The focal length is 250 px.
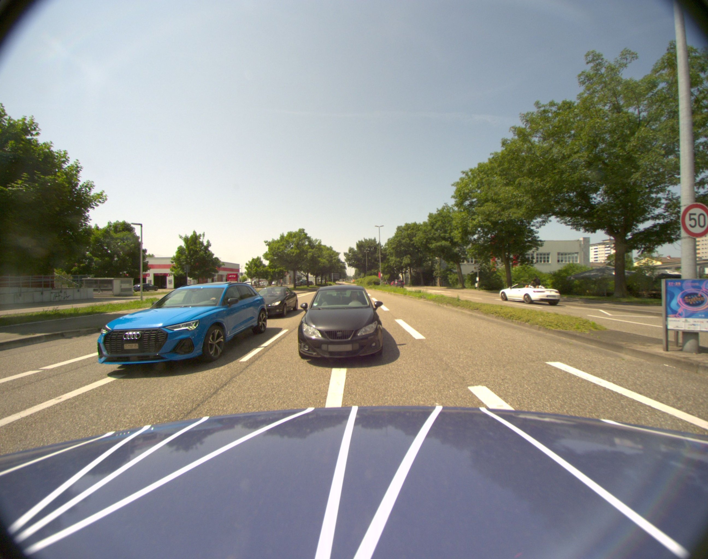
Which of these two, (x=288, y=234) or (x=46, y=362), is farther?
(x=288, y=234)

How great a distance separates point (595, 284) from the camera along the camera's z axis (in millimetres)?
23199

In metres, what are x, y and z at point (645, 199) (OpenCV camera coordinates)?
(16.72, -4.80, 14.34)

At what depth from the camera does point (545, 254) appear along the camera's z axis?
2752 inches

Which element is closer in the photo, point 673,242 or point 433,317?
point 433,317

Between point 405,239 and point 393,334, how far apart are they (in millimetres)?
53641

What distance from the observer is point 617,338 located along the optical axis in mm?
5903

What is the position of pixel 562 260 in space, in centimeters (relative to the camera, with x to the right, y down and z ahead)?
(5846, -607, 7004)

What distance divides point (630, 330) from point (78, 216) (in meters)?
21.0

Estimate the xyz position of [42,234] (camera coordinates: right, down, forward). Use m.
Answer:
(-12.30, -1.88, 9.79)

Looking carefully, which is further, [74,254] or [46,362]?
[74,254]

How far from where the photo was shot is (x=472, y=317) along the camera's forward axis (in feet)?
33.8

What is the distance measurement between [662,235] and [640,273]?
528 cm

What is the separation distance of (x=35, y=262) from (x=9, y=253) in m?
0.72

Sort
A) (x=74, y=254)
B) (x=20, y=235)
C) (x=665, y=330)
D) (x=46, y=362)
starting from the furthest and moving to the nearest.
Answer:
(x=74, y=254) → (x=20, y=235) → (x=46, y=362) → (x=665, y=330)

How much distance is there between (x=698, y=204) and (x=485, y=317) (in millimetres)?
11975

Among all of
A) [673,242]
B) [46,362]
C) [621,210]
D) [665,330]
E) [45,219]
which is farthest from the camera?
[621,210]

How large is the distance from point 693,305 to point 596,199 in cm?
845

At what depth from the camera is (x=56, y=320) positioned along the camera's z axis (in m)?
10.8

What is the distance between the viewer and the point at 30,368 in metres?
5.46

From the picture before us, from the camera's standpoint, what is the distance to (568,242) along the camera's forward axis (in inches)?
2749

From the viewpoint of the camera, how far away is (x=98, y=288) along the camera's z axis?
2343cm

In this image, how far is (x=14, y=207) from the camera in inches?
348
